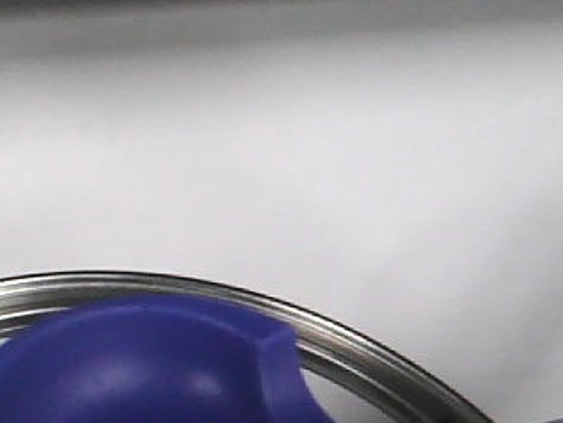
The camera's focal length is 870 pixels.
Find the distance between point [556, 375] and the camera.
21.1in.
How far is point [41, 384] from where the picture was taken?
4.2in.
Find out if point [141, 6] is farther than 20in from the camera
Nope.
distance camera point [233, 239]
15.6in.
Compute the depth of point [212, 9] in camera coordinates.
13.4in.
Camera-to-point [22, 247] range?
14.0in.
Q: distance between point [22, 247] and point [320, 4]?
6.2in.
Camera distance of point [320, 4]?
14.1in.
